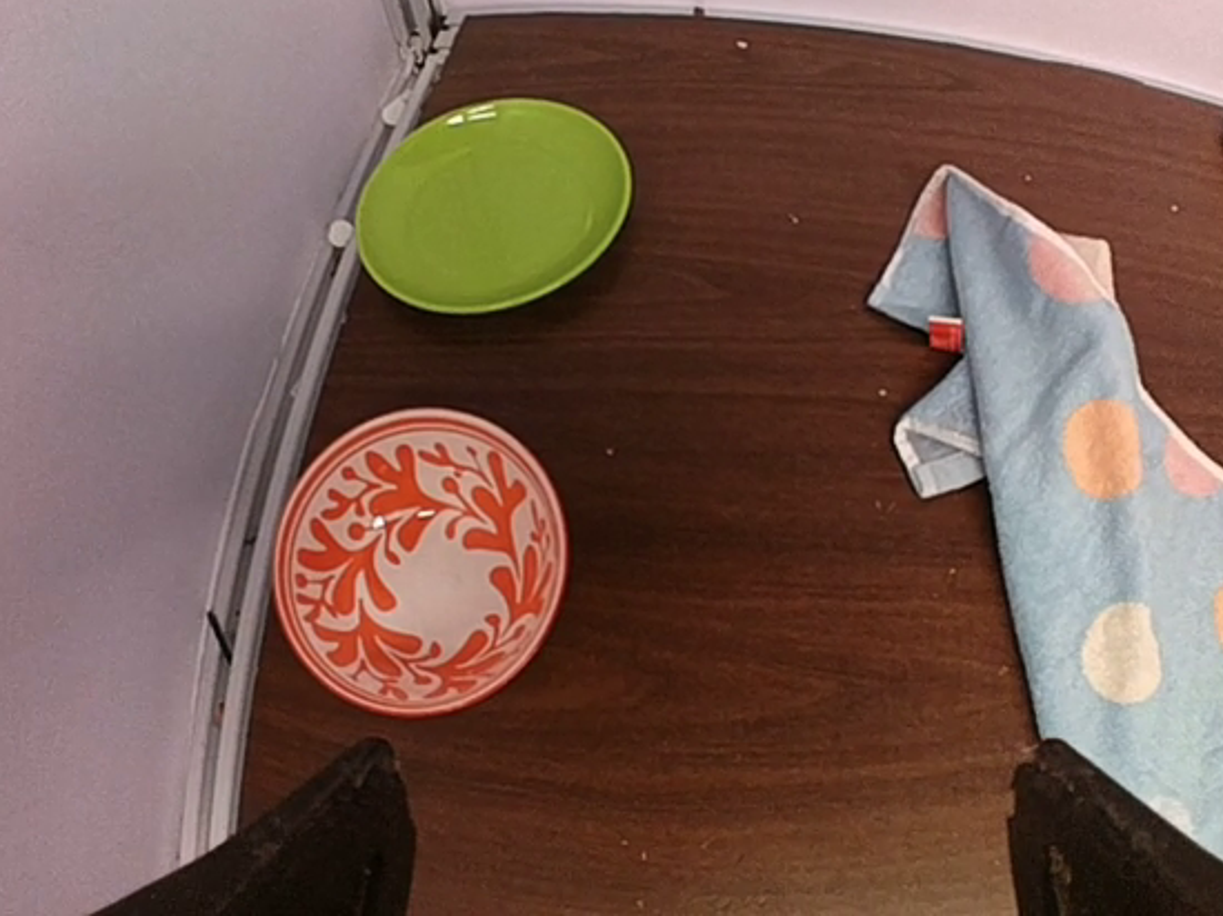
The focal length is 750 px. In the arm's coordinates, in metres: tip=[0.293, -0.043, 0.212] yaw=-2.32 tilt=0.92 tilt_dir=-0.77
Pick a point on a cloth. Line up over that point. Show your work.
Cloth: pixel (1186, 632)
Where the gripper would land: (696, 781)
Gap right in the image: about 0.233 m
Gap up in the image: about 0.050 m
Image right, in the arm's axes = (cos(yaw), sin(yaw)) = (cos(-2.32), sin(-2.32)) = (-0.681, -0.732)
Image up, in the arm's axes = (-sin(yaw), cos(yaw)) = (0.732, -0.681)
Move = gap right * image right + gap up * image up = 0.233 * (-0.681, -0.732) + 0.050 * (0.732, -0.681) = (-0.122, -0.205) m
Target = tip + move = (0.293, -0.043) + (-0.122, -0.205) = (0.171, -0.248) m
Distance to move = sqrt((-0.122)^2 + (-0.205)^2) = 0.239 m
Lined up before moving (within 0.02 m)? 0.239 >= 0.02, so no
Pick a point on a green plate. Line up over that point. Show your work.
Green plate: pixel (503, 194)
Where the gripper would land: (696, 781)
Gap right in the image: about -0.110 m
Gap up in the image: about 0.287 m
Image right, in the arm's axes = (cos(yaw), sin(yaw)) = (cos(-2.32), sin(-2.32)) = (-0.681, -0.732)
Image up, in the arm's axes = (-sin(yaw), cos(yaw)) = (0.732, -0.681)
Move = gap right * image right + gap up * image up = -0.110 * (-0.681, -0.732) + 0.287 * (0.732, -0.681) = (0.285, -0.115) m
Target = tip + move = (0.293, -0.043) + (0.285, -0.115) = (0.578, -0.158) m
Distance to move = sqrt(0.285^2 + (-0.115)^2) = 0.307 m
Lined up before moving (within 0.02 m)? 0.307 >= 0.02, so no
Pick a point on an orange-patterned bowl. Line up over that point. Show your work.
Orange-patterned bowl: pixel (421, 548)
Where the gripper would land: (696, 781)
Gap right in the image: about -0.116 m
Gap up in the image: about 0.088 m
Image right, in the arm's axes = (cos(yaw), sin(yaw)) = (cos(-2.32), sin(-2.32)) = (-0.681, -0.732)
Image up, in the arm's axes = (-sin(yaw), cos(yaw)) = (0.732, -0.681)
Move = gap right * image right + gap up * image up = -0.116 * (-0.681, -0.732) + 0.088 * (0.732, -0.681) = (0.143, 0.025) m
Target = tip + move = (0.293, -0.043) + (0.143, 0.025) = (0.436, -0.018) m
Distance to move = sqrt(0.143^2 + 0.025^2) = 0.145 m
Lined up before moving (within 0.02 m)? 0.145 >= 0.02, so no
